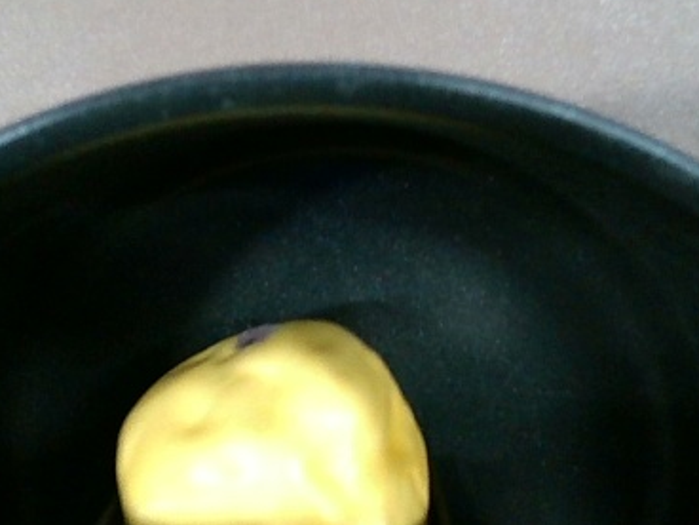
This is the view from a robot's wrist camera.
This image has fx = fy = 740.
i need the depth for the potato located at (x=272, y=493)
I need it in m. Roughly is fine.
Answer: 0.12 m or so.
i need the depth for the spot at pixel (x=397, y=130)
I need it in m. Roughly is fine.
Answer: 0.14 m or so.
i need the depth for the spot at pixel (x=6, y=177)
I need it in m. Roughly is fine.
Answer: 0.08 m or so.
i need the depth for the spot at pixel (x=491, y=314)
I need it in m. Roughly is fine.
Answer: 0.16 m or so.
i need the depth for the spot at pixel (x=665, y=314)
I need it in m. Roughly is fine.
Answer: 0.15 m or so.
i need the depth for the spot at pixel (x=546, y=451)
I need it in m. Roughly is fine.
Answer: 0.17 m or so.
